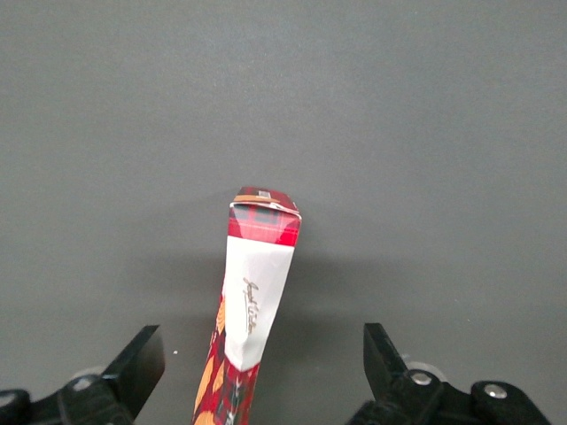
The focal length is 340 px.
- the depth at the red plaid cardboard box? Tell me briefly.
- Approximately 0.189 metres.
